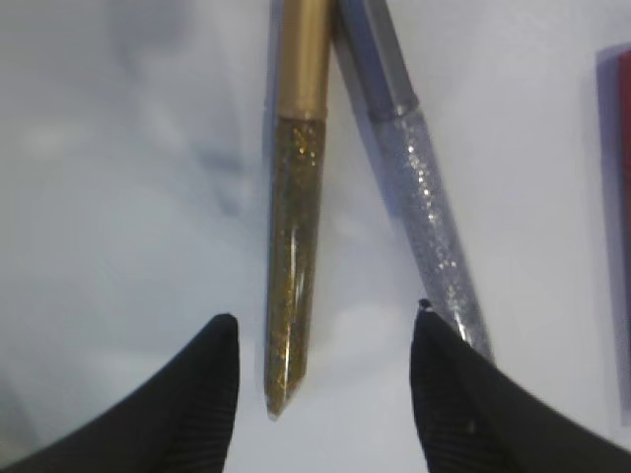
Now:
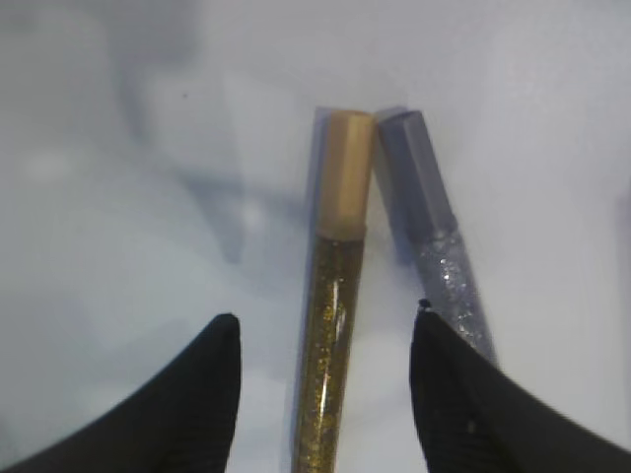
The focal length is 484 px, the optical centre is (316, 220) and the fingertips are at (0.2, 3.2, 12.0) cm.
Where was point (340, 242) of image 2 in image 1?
[300, 122]
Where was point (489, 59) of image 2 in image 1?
out of view
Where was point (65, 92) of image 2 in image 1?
out of view
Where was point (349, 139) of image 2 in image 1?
[305, 9]
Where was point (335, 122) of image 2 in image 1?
out of view
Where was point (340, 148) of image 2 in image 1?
[296, 20]
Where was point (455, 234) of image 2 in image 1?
[416, 111]
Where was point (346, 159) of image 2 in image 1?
[303, 31]
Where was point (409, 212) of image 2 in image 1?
[369, 89]
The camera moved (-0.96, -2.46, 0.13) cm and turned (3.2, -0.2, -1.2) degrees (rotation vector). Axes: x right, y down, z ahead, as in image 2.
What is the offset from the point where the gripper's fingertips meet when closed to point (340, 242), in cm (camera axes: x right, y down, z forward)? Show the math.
Match in image 1: (300, 122)
Lens distortion: small
Without the rotation = (300, 122) rotated by (-3.2, 0.2, 1.2) degrees = (304, 150)
Shift in y = 150 − 242 = -92 px
Pixels from centre = 150 − 220 = -70 px
Depth = (focal length × move down − pixels from centre × move ahead) / shift = (484 × (-2.46) − (-70) × 0.13) / (-92) = (-1190.64 − (-9.1)) / (-92) = -1181.54 / (-92) = 12.8 cm
Right of the camera = (x − centre x) × depth / focal length = (340 − 316) × 12.8 / 484 = 0.6 cm
Down from the camera = (y − centre y) × depth / focal length = (242 − 220) × 12.8 / 484 = 0.6 cm
Offset = (right, down, depth) − fingertips = (0.6, 0.6, 12.8) − (0.2, 3.2, 12.0) = (0.4, -2.6, 0.8) cm
Is that point where the fingertips would close? no
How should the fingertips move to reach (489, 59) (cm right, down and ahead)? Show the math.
Match in image 1: out of view, so can't triangulate
Estimated depth ≈ 12.2 cm
Right of the camera = (x − centre x) × depth / focal length = (489 − 316) × 12.2 / 484 = 4.4 cm
Down from the camera = (y − centre y) × depth / focal length = (59 − 220) × 12.2 / 484 = -4.1 cm
Offset = (right, down, depth) − fingertips = (4.4, -4.1, 12.2) − (0.2, 3.2, 12.0) = (4.2, -7.3, 0.2) cm
Is that point where the fingertips would close? no
